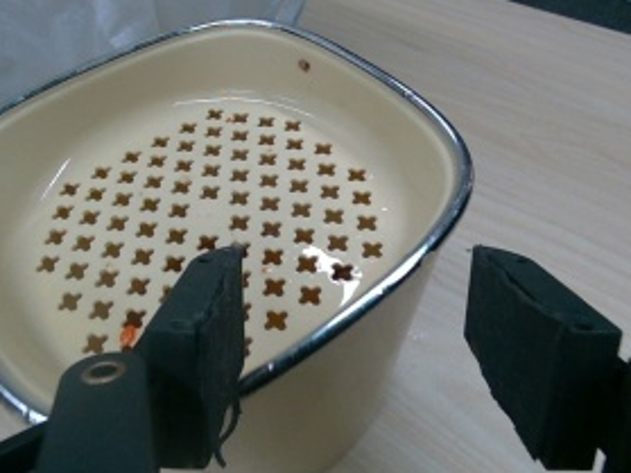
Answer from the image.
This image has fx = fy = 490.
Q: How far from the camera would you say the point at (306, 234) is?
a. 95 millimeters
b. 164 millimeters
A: b.
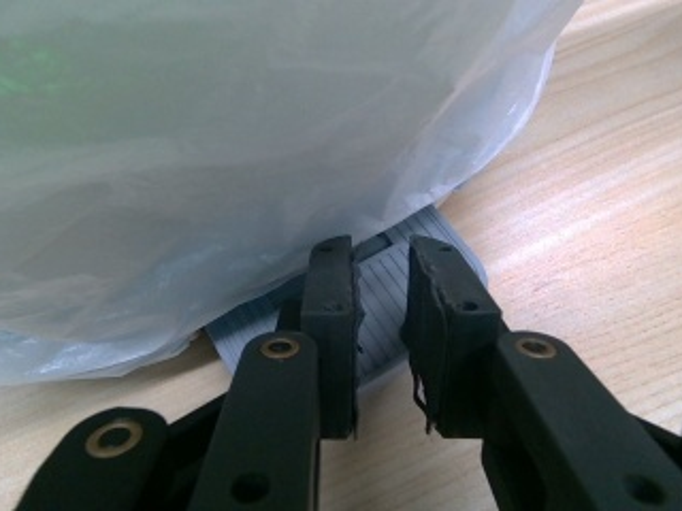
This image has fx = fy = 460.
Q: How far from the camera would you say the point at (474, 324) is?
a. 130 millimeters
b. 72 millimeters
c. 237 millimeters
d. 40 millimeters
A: b.
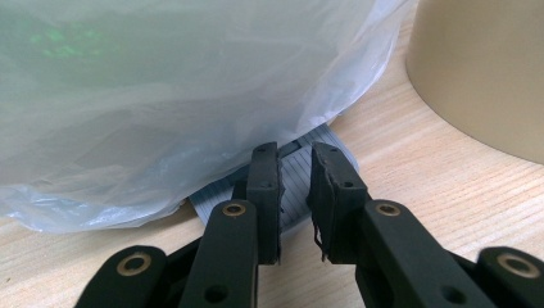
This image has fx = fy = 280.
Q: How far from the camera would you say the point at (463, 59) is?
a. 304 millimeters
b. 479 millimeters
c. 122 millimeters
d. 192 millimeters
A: c.
